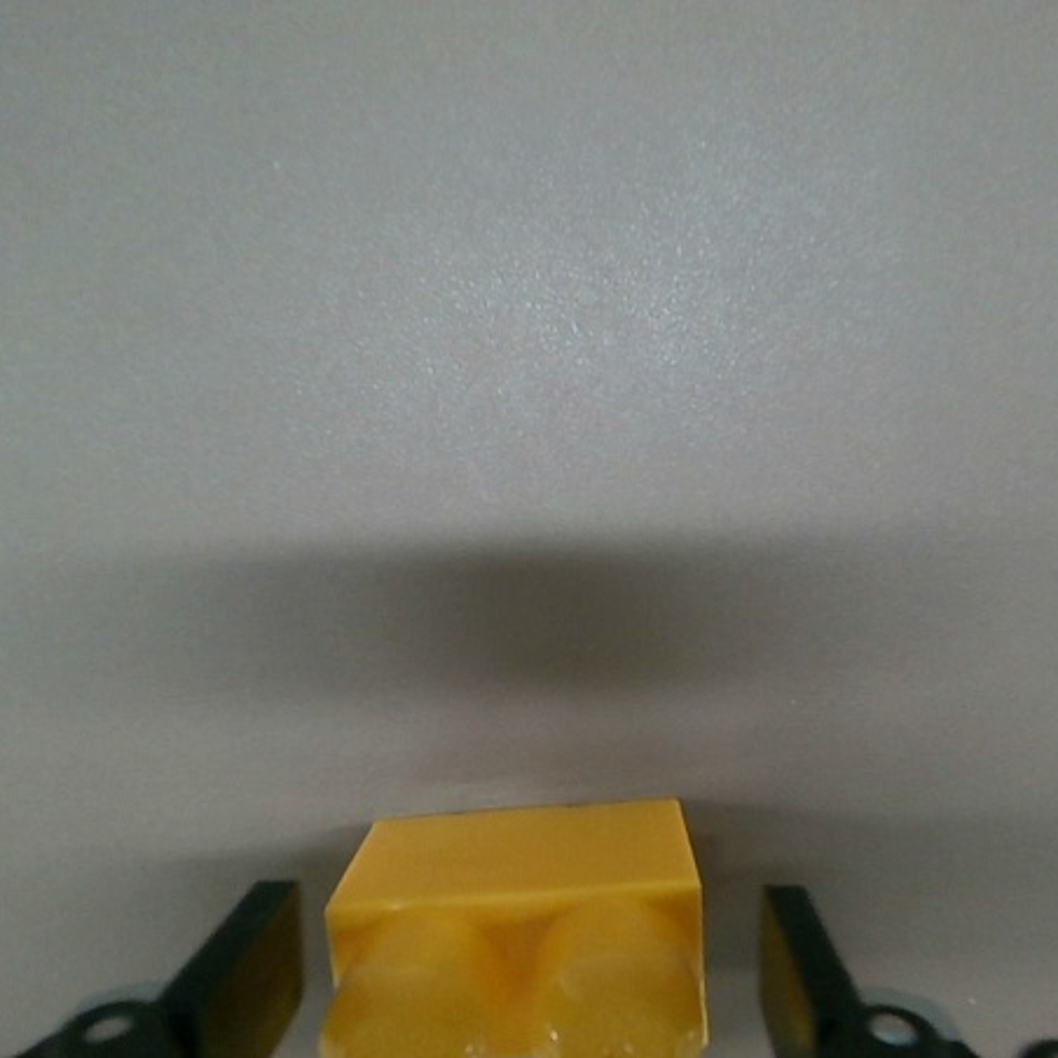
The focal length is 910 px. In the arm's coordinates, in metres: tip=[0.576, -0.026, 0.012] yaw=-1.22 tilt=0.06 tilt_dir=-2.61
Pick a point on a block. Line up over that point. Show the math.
Block: pixel (530, 960)
Where the gripper would land: (533, 914)
Error right in the image ≈ 0.000 m
Error up in the image ≈ 0.000 m
Image right, in the arm's axes = (cos(yaw), sin(yaw)) = (cos(-1.22), sin(-1.22)) = (0.344, -0.939)
Image up, in the arm's axes = (-sin(yaw), cos(yaw)) = (0.939, 0.344)
Move = error right × image right + error up × image up = 0.000 × (0.344, -0.939) + 0.000 × (0.939, 0.344) = (0.000, 0.000) m
Target = tip + move = (0.576, -0.026) + (0.000, 0.000) = (0.576, -0.026) m
Length of the move = √(0.000² + 0.000²) = 0.000 m
Already lined up (within 0.02 m)? 0.000 < 0.02, so yes
